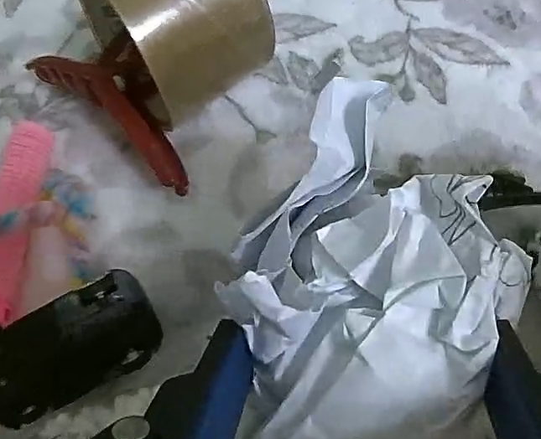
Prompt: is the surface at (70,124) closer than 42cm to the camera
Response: Yes.

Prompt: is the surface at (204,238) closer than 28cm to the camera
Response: Yes.

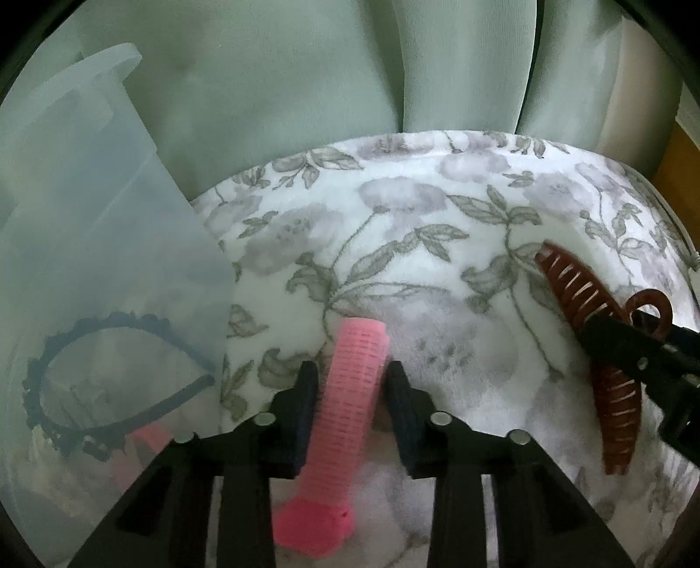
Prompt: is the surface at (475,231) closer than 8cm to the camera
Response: No.

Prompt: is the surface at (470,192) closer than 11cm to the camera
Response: No.

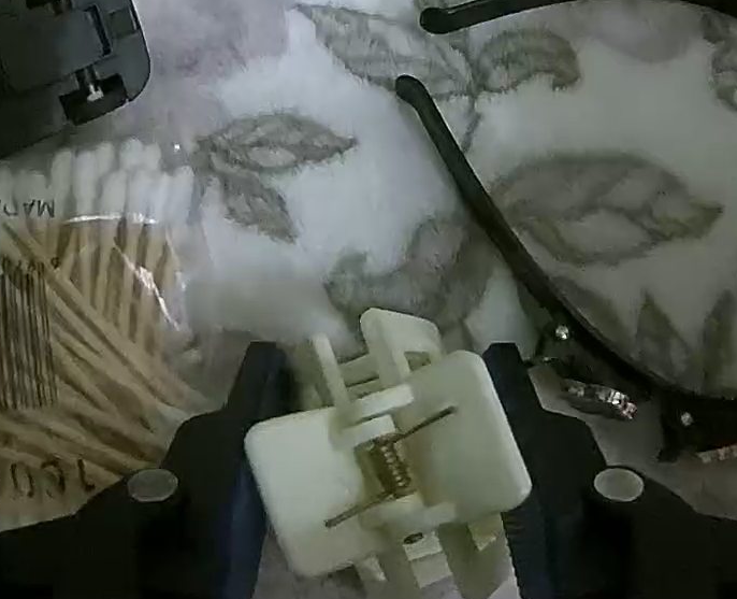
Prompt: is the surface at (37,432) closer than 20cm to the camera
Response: Yes.

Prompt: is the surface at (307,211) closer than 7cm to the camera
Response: No.

